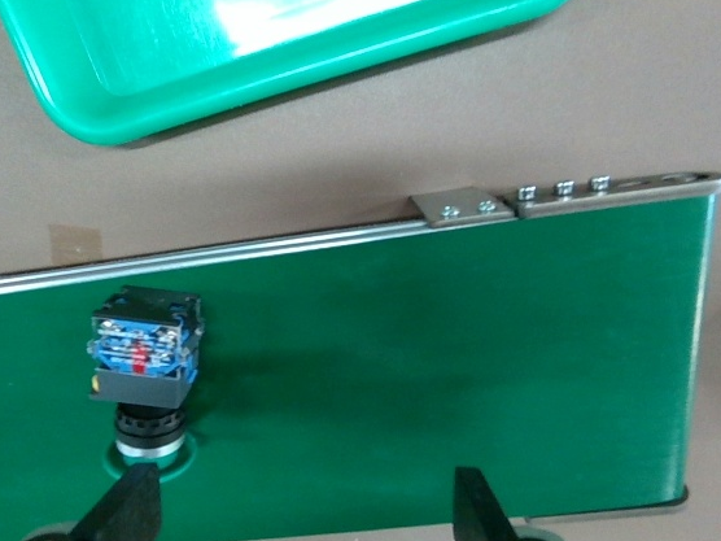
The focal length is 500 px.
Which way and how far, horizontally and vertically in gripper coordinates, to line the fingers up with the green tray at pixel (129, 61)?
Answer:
9.3 centimetres to the left; 16.4 centimetres up
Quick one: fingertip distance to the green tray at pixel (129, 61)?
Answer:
21.4 centimetres
